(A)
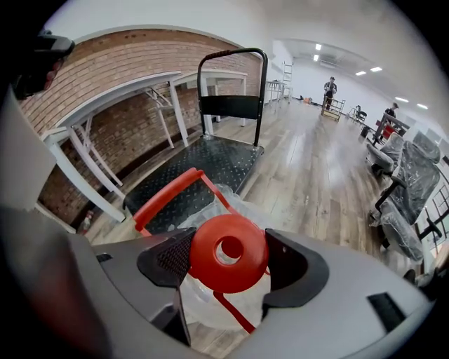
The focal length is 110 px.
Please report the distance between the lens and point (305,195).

Around 654 millimeters.

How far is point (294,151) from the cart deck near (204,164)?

Around 968 millimeters.

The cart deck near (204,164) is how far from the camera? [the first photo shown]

Around 662 millimeters.

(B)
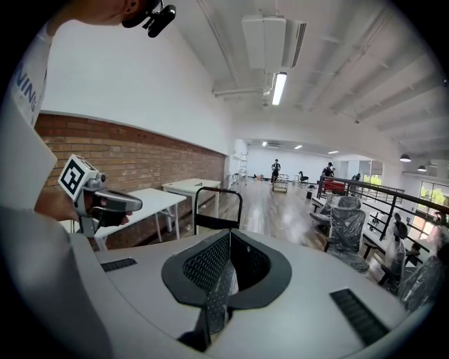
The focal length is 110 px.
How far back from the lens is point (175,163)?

Around 1558 millimeters.

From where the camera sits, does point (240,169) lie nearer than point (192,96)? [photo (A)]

Yes.

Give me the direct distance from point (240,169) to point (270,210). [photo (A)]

Around 307 millimeters.

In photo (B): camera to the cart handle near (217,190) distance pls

Around 1075 millimeters.

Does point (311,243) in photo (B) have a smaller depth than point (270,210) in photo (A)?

No.

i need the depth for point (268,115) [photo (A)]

Around 2005 millimeters.

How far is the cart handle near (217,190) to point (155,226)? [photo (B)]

Around 1072 millimeters.

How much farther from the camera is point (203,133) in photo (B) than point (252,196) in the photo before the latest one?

1326 millimeters.

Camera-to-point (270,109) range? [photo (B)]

Around 3342 millimeters.

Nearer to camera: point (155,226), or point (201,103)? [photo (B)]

Point (155,226).

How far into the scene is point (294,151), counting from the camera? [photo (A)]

Around 1028 millimeters.

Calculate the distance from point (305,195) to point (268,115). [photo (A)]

Around 2017 millimeters.

